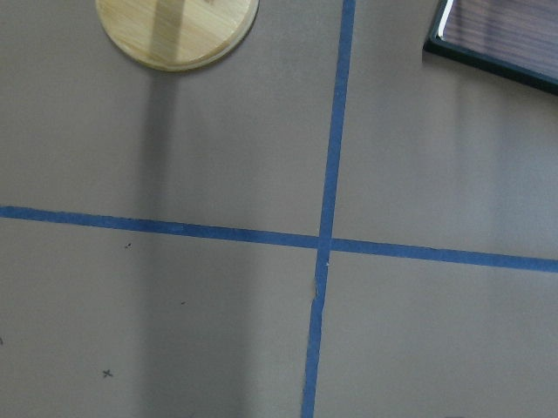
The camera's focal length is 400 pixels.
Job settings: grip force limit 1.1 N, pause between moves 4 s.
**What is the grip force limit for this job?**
The grip force limit is 1.1 N.

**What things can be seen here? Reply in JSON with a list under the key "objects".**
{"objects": ["round pale wooden piece", "dark-framed rectangular object", "crossing strips of blue tape", "grey surface"]}

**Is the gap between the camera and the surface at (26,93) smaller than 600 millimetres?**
Yes

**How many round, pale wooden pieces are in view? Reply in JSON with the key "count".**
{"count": 1}

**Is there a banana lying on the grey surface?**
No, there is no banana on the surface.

